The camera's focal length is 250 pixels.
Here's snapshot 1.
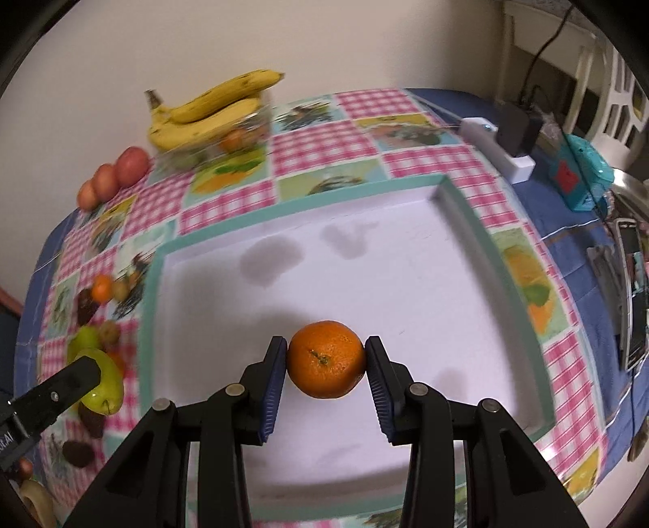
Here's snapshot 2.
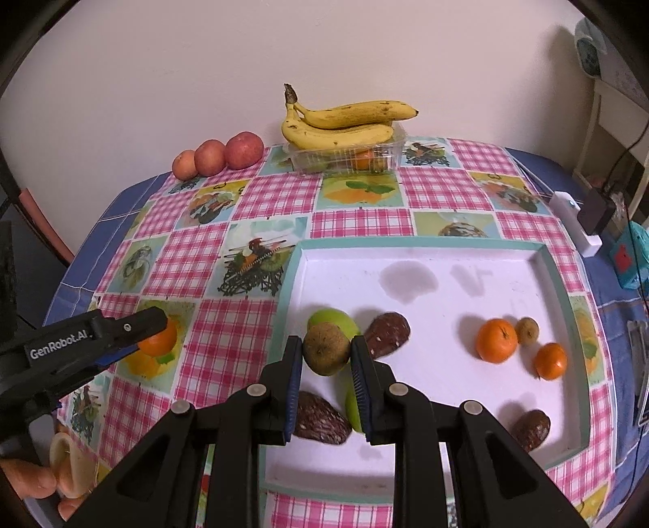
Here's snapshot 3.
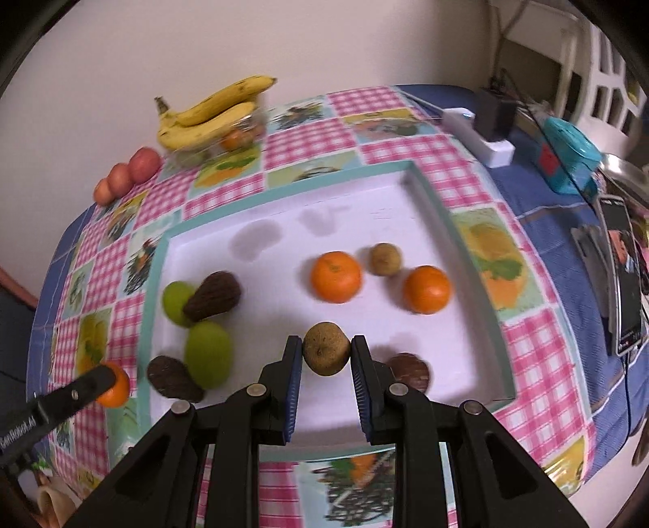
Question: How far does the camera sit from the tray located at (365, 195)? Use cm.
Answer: approximately 24.4 cm

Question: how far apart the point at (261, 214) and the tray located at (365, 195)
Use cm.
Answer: approximately 11.2 cm

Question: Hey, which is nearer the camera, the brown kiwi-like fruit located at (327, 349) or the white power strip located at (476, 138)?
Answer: the brown kiwi-like fruit

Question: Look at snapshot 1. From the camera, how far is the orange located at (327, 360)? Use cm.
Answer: approximately 10.5 cm

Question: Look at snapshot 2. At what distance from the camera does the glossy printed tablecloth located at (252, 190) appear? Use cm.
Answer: approximately 37.6 cm

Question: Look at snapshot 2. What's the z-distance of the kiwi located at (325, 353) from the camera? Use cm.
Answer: approximately 11.3 cm

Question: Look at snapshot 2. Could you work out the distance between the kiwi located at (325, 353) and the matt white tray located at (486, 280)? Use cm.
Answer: approximately 20.8 cm

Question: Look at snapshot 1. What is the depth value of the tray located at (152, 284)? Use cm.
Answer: approximately 19.4 cm

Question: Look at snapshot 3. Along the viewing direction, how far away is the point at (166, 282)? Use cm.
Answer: approximately 24.0 cm

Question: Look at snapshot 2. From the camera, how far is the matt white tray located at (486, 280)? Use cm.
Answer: approximately 22.3 cm

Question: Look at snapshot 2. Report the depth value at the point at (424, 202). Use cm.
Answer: approximately 29.3 cm

